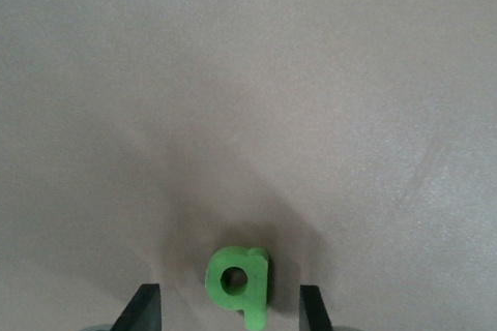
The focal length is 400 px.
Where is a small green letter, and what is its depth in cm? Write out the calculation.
Pixel: (237, 271)
Edges: (205, 287), (266, 290)
Span in pixels = sqrt((266 - 205)**2 + (290 - 287)**2) = 61 px
Actual span ~ 2.3 cm
Distance = focal length * actual span / span in pixels = 400 * 2.3 / 61 = 15.1 cm
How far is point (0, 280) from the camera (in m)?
0.16
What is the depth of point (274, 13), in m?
0.14
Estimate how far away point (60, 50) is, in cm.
14.4
